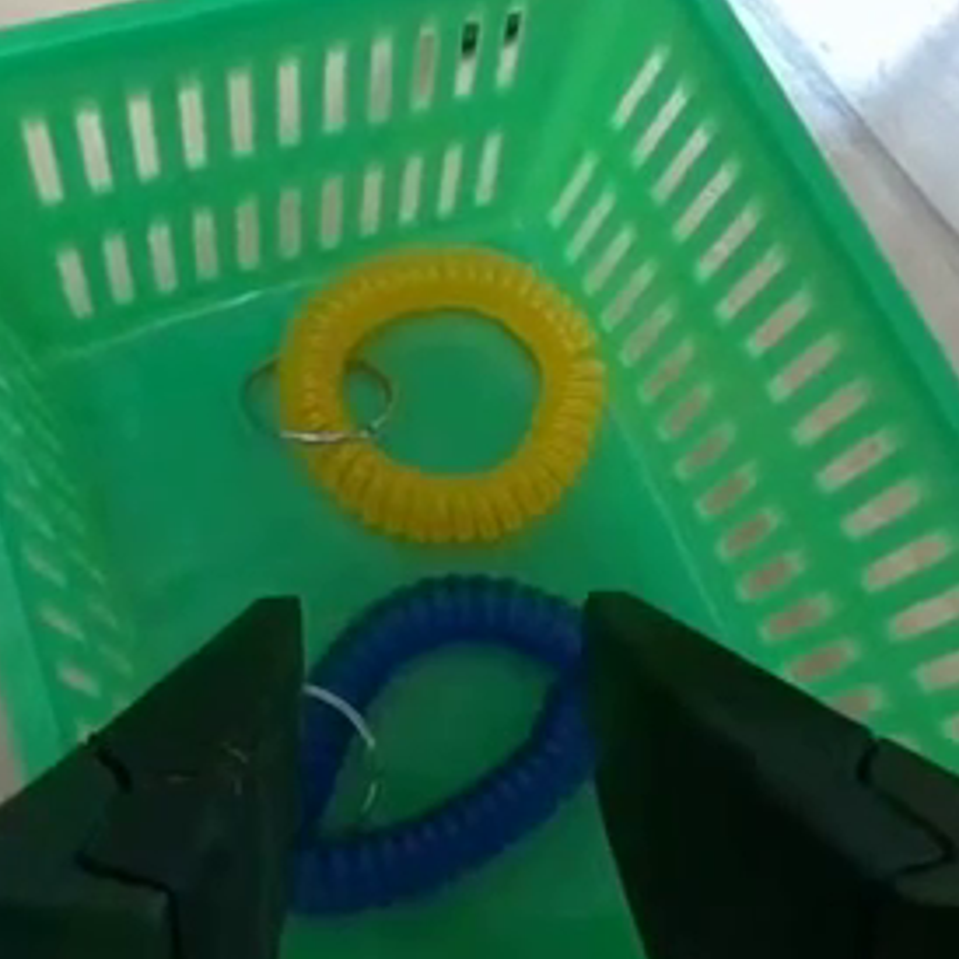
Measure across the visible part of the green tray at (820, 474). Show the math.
Actual size ≈ 11.4 cm
Edges: (2, 692), (921, 323)
Apparent size = √((921 − 2)² + (692 − 323)²) = 990 px
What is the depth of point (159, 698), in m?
0.082
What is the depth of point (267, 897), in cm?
8.7
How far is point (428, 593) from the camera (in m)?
0.169
